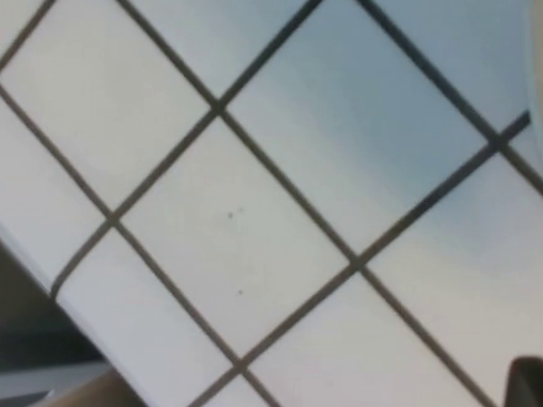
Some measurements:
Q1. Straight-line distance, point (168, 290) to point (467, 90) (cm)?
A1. approx. 9.2 cm

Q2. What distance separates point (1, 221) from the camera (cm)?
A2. approx. 21.3 cm

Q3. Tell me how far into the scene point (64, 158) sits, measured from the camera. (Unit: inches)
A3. approx. 7.9 in

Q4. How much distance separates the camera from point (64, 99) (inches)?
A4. approx. 7.7 in

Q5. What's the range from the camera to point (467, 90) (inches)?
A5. approx. 6.3 in

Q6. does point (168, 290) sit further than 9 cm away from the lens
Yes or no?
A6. yes

